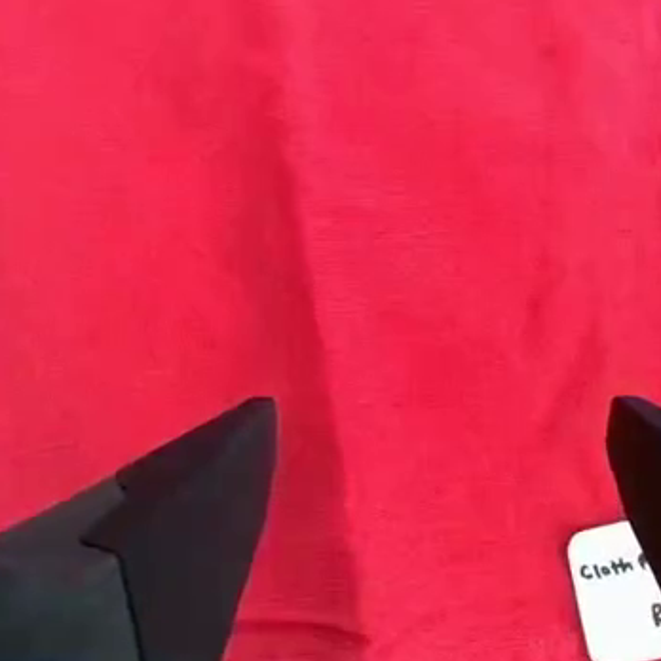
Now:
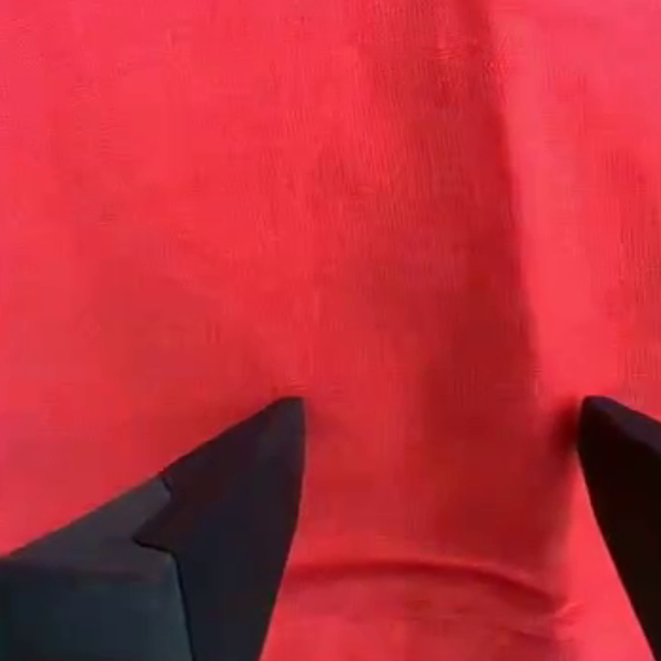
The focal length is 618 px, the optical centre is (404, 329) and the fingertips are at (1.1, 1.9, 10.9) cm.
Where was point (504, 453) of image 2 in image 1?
[324, 531]
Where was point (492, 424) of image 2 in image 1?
[313, 509]
